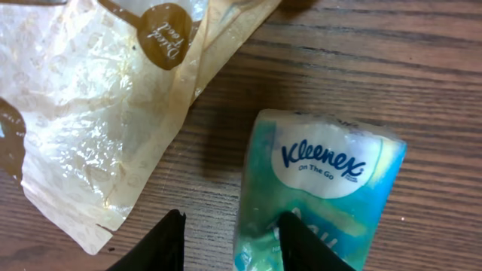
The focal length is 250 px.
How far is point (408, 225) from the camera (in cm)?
11.1
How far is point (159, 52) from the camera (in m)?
0.088
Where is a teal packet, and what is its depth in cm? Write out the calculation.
Pixel: (324, 161)
Edges: (242, 187), (383, 205)
Size in the image = sqrt((383 - 242)^2 + (205 - 187)^2) = 142 px
True size: about 5.0 cm
Distance from the camera = focal length * true size / size in the image = 250 * 5.0 / 142 = 8.8 cm
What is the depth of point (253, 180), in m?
0.089
